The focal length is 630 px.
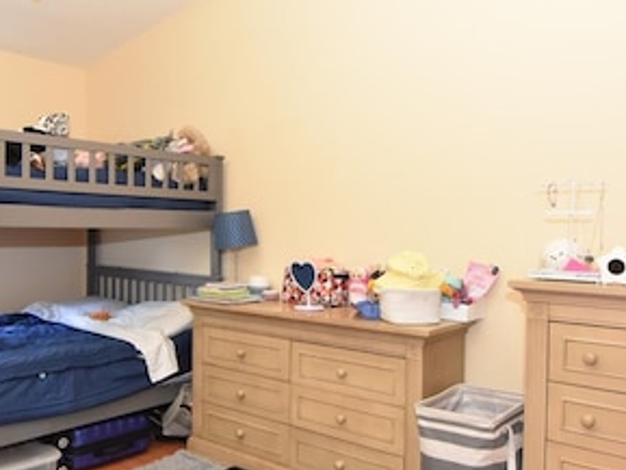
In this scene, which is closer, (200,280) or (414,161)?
(414,161)

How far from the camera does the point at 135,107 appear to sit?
451 cm

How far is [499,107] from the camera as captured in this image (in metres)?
2.89

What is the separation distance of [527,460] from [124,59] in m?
3.77

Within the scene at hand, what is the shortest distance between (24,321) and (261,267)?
5.08 feet

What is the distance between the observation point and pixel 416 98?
314 centimetres

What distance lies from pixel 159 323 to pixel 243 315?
0.69m

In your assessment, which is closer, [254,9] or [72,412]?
[72,412]

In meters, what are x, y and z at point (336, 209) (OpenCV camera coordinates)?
(0.11, -0.14, 3.43)

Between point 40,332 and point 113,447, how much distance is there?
79cm

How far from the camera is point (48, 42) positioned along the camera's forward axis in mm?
4366

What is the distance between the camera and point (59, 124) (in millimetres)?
3361

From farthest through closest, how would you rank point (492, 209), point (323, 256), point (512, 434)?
point (323, 256), point (492, 209), point (512, 434)

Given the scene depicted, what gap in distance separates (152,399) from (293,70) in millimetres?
2032

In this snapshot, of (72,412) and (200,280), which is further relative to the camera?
(200,280)

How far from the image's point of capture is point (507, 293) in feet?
9.39

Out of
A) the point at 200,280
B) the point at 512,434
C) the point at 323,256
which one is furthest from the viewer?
the point at 200,280

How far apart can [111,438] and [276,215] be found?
5.08 feet

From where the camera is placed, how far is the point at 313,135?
352 cm

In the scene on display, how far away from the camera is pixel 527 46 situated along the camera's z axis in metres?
2.81

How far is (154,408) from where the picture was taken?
11.8 feet

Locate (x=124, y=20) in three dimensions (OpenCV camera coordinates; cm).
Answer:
(-128, -144, 421)

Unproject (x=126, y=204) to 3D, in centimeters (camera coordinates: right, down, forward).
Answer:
(-105, -17, 344)
